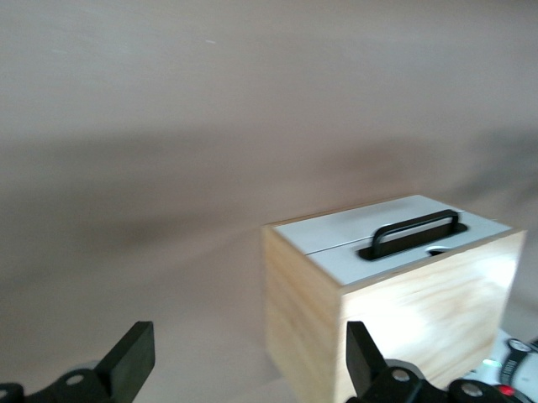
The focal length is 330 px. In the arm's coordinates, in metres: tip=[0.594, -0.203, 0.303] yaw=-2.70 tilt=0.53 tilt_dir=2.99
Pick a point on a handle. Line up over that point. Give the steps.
Handle: at (414, 223)
Where the gripper would land: (158, 176)
Gap right in the picture ≈ 0.294 m
Gap up in the picture ≈ -0.068 m
Picture right, in the arm's axes = (cos(yaw), sin(yaw)) = (cos(-2.70), sin(-2.70)) = (-0.904, -0.427)
Picture up, in the arm's axes = (-sin(yaw), cos(yaw)) = (0.427, -0.904)
Move = gap right × picture right + gap up × picture up = 0.294 × (-0.904, -0.427) + (-0.068) × (0.427, -0.904) = (-0.295, -0.064) m
Goal = tip + move = (0.594, -0.203) + (-0.295, -0.064) = (0.299, -0.267) m
Length of the move = √((-0.295)² + (-0.064)²) = 0.302 m
Lined up already (within 0.02 m)? 0.302 ≥ 0.02, so no
